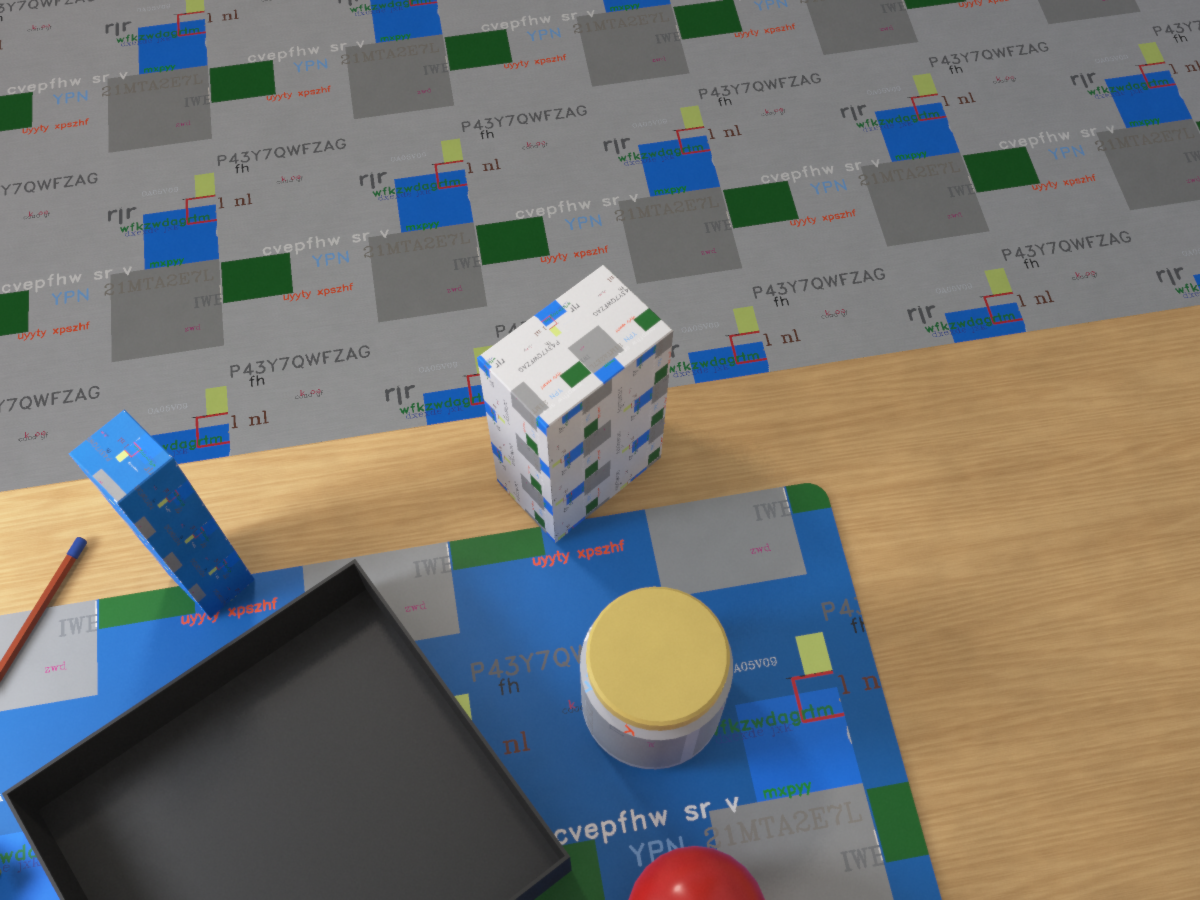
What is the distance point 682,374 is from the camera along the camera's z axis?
6.024 ft

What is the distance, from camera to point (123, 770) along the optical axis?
80.1cm

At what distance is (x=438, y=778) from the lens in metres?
0.799

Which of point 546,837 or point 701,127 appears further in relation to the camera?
point 701,127

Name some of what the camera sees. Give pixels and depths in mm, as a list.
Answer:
- jar [655,677]: 729 mm
- box [577,401]: 728 mm

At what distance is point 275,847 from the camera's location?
78.1cm

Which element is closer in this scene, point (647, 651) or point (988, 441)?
point (647, 651)

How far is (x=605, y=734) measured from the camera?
0.768m

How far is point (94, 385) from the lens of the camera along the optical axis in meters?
1.827

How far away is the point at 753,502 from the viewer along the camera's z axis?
88.5 centimetres

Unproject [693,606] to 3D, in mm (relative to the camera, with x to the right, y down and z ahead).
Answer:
(54, 90, 747)

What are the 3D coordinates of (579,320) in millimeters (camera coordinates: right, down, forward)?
(-12, -75, 751)

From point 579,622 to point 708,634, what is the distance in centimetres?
13.1

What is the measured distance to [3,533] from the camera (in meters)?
0.877

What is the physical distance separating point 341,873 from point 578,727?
16.6cm

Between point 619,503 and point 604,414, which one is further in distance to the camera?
point 619,503

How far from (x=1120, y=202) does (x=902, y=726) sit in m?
1.405

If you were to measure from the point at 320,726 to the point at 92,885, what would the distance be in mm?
158
